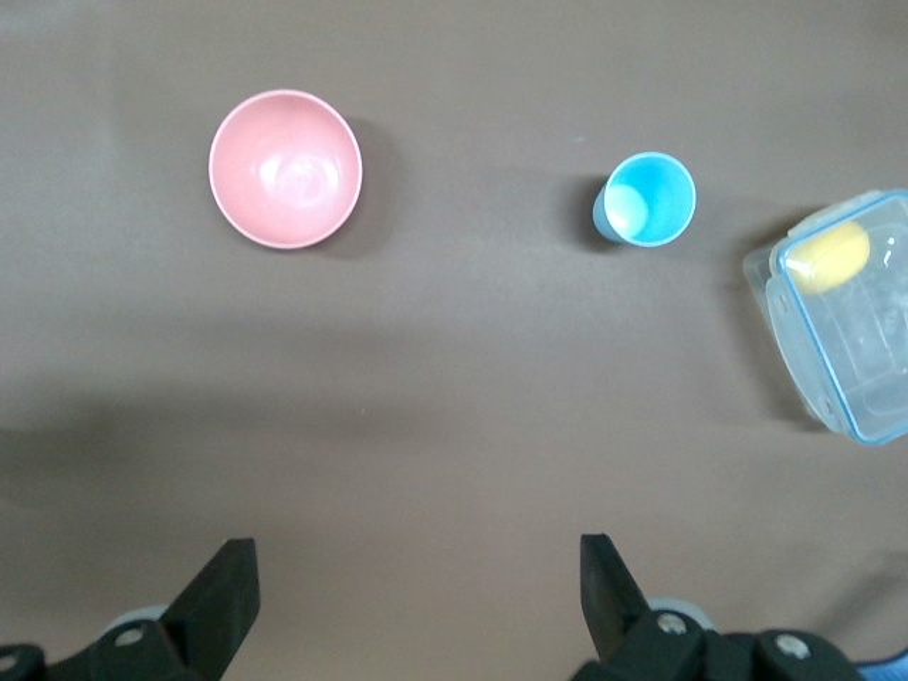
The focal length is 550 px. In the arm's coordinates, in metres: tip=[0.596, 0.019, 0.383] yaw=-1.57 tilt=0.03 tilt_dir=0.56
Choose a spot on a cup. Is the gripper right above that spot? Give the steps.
Cup: at (644, 206)
Where the gripper would land: (450, 369)
Error right in the picture ≈ 0.188 m
Error up in the picture ≈ 0.157 m
Picture right, in the arm's axes = (cos(yaw), sin(yaw)) = (cos(-1.57), sin(-1.57)) = (0.001, -1.000)
Picture up, in the arm's axes = (-sin(yaw), cos(yaw)) = (1.000, 0.001)
Move = error right × picture right + error up × picture up = 0.188 × (0.001, -1.000) + 0.157 × (1.000, 0.001) = (0.157, -0.188) m
New position = tip + move = (0.596, 0.019) + (0.157, -0.188) = (0.753, -0.169) m
Length of the move = √(0.157² + (-0.188)²) = 0.245 m
Lined up (within 0.02 m)? 0.245 ≥ 0.02, so no
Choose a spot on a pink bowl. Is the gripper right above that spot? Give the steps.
Pink bowl: at (285, 162)
Where the gripper would land: (450, 369)
Error right in the picture ≈ -0.152 m
Error up in the picture ≈ 0.200 m
Picture right, in the arm's axes = (cos(yaw), sin(yaw)) = (cos(-1.57), sin(-1.57)) = (0.001, -1.000)
Picture up, in the arm's axes = (-sin(yaw), cos(yaw)) = (1.000, 0.001)
Move = error right × picture right + error up × picture up = -0.152 × (0.001, -1.000) + 0.200 × (1.000, 0.001) = (0.200, 0.152) m
New position = tip + move = (0.596, 0.019) + (0.200, 0.152) = (0.796, 0.171) m
Length of the move = √(0.200² + 0.152²) = 0.251 m
Lined up (within 0.02 m)? 0.251 ≥ 0.02, so no
